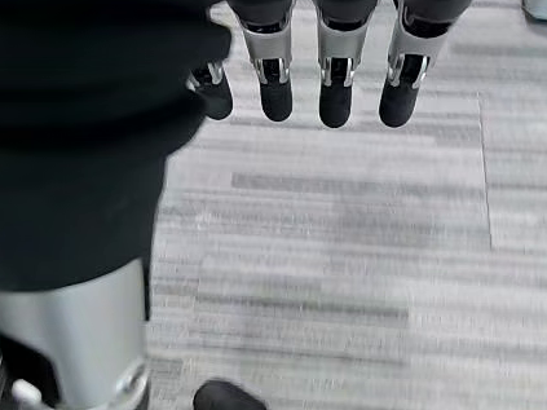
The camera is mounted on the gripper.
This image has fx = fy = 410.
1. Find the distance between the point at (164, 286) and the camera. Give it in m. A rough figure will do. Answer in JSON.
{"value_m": 0.64}
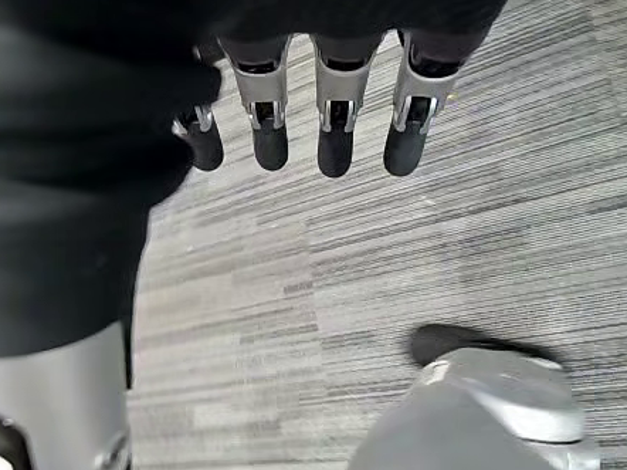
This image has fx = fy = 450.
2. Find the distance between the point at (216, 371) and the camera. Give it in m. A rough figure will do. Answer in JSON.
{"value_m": 0.76}
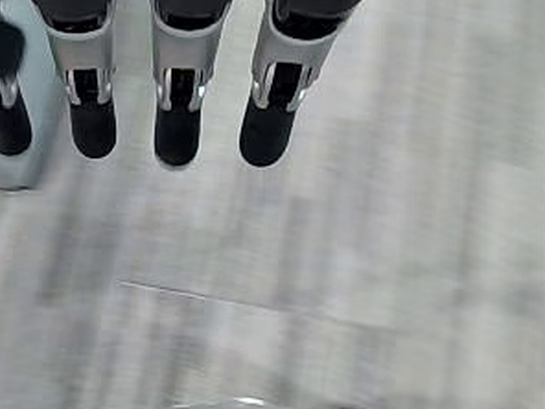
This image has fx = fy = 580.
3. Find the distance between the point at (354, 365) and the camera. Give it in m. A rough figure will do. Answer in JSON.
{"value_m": 0.60}
